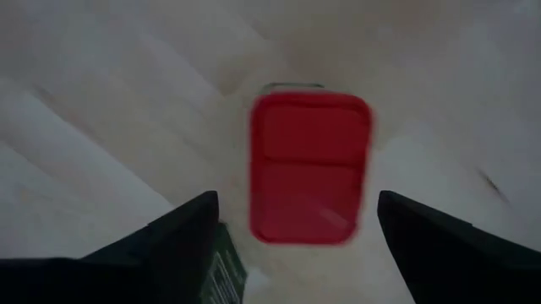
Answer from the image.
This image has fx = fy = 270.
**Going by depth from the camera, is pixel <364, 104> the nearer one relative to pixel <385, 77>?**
yes

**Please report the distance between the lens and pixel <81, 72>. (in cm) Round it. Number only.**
17

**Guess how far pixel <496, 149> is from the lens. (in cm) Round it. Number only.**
19

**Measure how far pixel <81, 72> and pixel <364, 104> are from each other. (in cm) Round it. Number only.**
18

